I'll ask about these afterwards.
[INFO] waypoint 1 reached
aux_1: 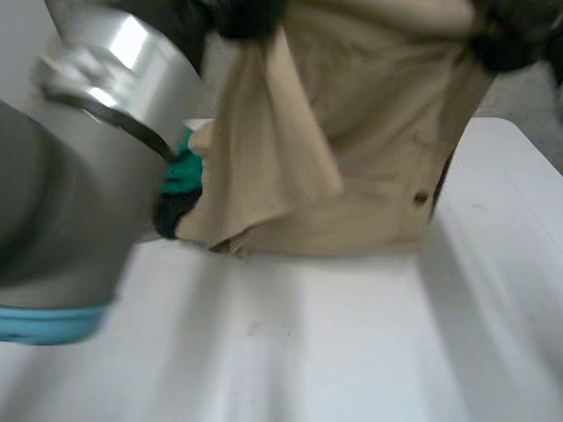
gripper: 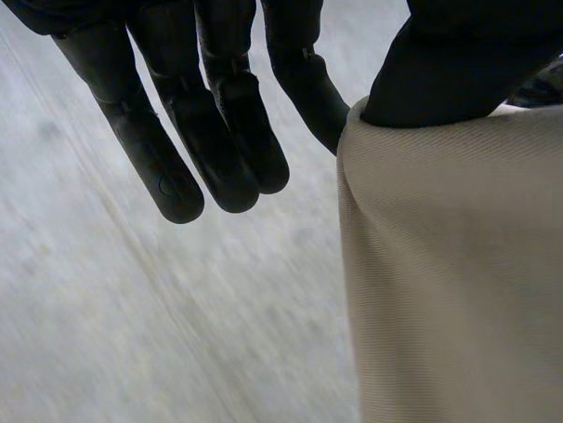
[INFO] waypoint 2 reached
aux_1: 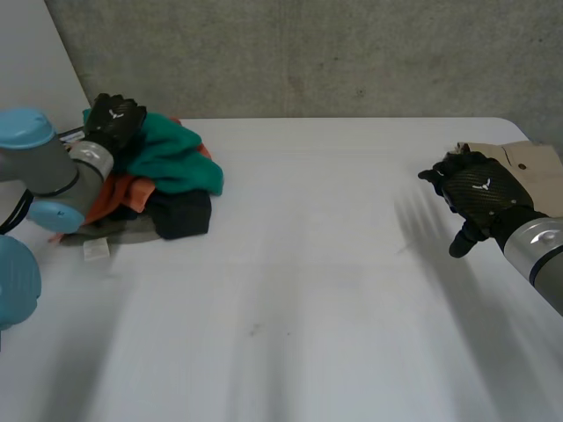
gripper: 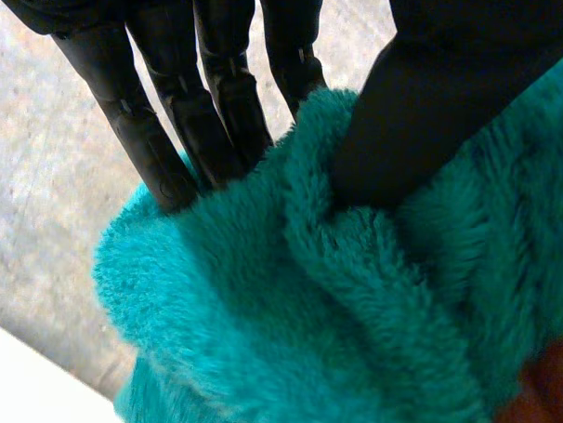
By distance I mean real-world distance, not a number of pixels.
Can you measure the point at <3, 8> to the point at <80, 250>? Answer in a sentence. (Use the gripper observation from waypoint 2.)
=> The point at <3, 8> and the point at <80, 250> sit about 27.7 cm from each other.
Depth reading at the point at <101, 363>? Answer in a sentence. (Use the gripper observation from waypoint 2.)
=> The point at <101, 363> has a depth from the camera of 41.9 cm.
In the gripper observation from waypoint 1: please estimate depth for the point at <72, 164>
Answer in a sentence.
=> Seen from the camera, the point at <72, 164> lies at a depth of 75.1 cm.
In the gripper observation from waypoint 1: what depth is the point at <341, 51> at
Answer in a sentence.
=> Relative to the camera, the point at <341, 51> sits at a depth of 115.6 cm.
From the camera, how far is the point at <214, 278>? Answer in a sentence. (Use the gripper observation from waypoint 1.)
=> The estimated depth of the point at <214, 278> from the camera is 71.1 cm.
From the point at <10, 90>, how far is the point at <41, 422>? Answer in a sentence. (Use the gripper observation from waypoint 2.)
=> Going straight from the point at <10, 90> to the point at <41, 422> covers 35.5 cm.
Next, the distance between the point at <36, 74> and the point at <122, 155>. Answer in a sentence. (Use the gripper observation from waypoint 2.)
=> As the crow flies, the point at <36, 74> to the point at <122, 155> is 12.6 cm.
